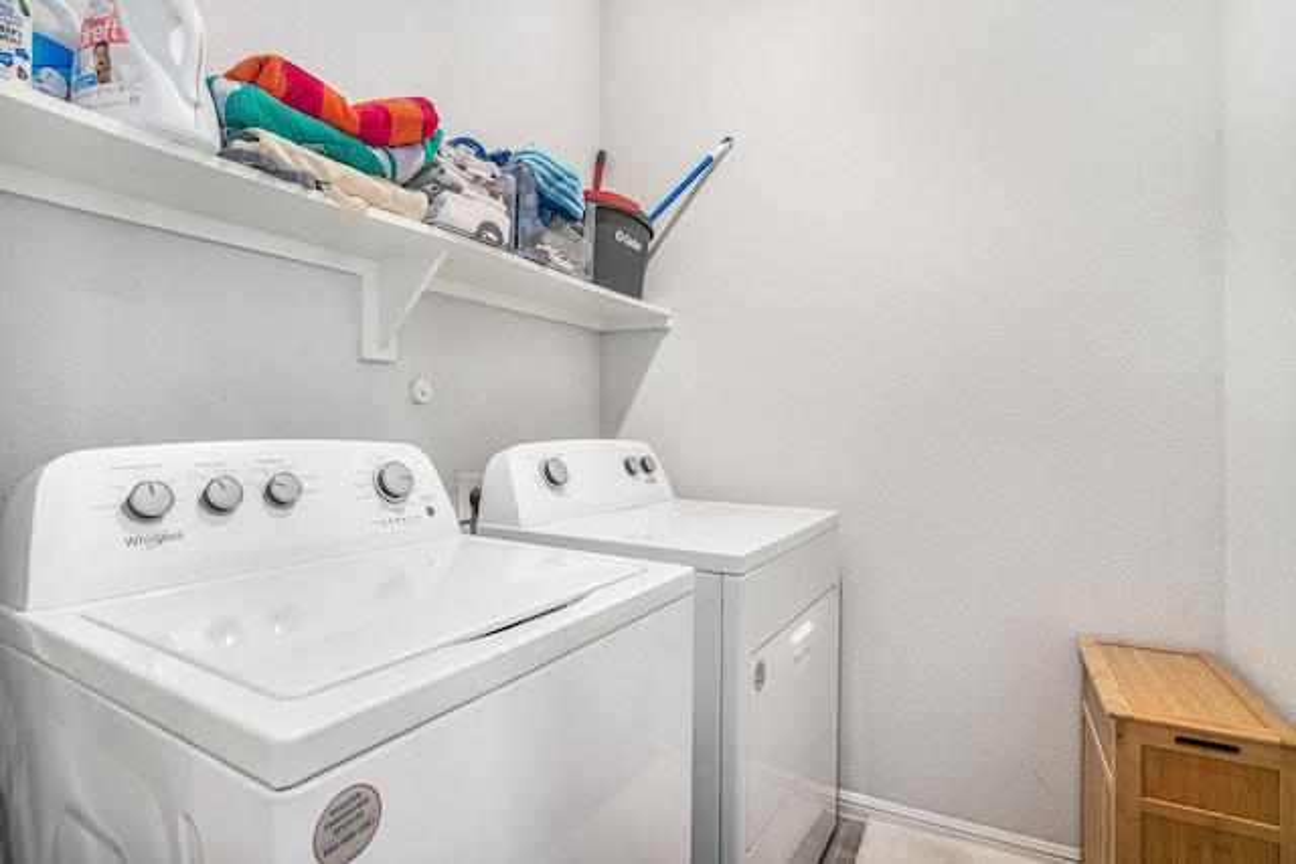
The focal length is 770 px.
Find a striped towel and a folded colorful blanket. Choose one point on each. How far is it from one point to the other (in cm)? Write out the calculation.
Striped towel: pixel (337, 108), depth ≈ 118.5 cm
Folded colorful blanket: pixel (318, 132), depth ≈ 116.5 cm
Difference across the image ≈ 4.9 cm
Depth difference = 118.5 - 116.5 = 2.0 cm
Straight-line distance = sqrt(difference across the image^2 + depth difference^2) = sqrt(4.9^2 + 2.0^2) = 5.3 cm
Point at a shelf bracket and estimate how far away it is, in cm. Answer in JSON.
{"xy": [393, 300], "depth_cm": 148.4}
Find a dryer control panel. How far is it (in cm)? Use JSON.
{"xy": [570, 480], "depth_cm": 161.7}
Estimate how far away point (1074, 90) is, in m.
1.67
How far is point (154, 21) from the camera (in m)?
0.98
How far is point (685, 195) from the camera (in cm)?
211.5
